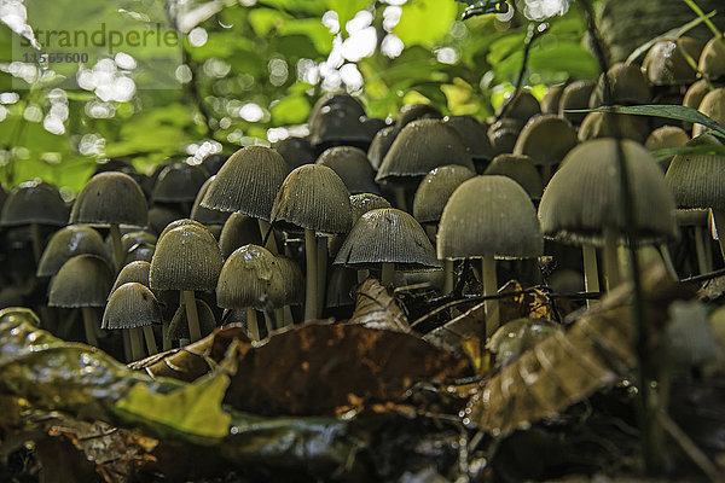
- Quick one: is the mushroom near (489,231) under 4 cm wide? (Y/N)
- Y.
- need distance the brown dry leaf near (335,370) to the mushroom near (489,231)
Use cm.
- Around 5.2 cm, point to point.
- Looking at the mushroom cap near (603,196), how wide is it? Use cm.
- Maybe 2.7 cm.
